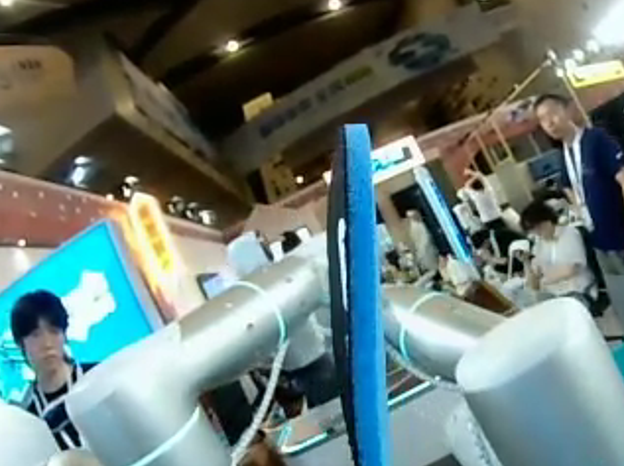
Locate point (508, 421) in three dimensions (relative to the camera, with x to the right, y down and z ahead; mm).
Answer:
(106, 100, 189)

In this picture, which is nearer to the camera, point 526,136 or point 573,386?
point 573,386

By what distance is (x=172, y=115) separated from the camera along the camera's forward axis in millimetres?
6004

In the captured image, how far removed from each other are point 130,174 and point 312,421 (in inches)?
191.27

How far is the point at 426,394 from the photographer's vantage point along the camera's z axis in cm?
131.9

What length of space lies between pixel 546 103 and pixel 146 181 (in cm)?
530.4

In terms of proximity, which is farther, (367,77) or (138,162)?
(367,77)

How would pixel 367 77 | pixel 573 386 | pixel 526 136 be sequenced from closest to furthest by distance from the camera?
pixel 573 386 → pixel 526 136 → pixel 367 77

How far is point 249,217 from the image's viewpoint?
23.607ft

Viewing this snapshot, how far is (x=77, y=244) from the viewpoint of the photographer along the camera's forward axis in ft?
4.558

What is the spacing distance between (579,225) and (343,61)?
5.336 metres

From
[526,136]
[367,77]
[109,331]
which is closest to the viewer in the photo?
[109,331]

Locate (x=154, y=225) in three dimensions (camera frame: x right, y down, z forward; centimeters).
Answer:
(-218.3, -18.9, 548.6)

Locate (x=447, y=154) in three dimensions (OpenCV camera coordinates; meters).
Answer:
(2.164, -1.360, 6.507)

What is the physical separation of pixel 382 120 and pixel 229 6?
10.387 ft

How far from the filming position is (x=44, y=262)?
137.5 centimetres

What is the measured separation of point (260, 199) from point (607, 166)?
6.043 m

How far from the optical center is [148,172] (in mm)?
5606

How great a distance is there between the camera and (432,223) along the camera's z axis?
2975mm

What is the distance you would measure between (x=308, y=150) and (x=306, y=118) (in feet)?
1.766

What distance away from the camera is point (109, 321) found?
1.356m

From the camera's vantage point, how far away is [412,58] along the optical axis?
20.541 feet

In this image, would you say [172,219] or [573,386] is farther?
[172,219]
